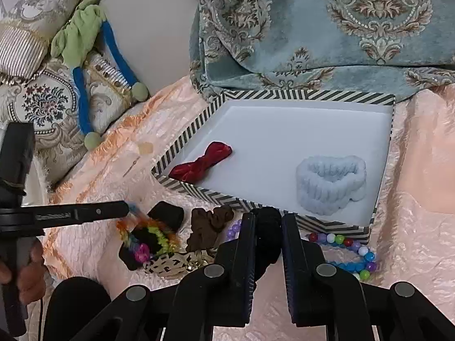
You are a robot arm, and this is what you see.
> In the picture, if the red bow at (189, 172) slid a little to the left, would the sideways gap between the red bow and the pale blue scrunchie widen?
yes
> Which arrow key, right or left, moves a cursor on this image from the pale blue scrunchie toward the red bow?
left
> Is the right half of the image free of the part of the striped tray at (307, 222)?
no
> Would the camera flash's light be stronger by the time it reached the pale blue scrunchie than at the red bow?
yes
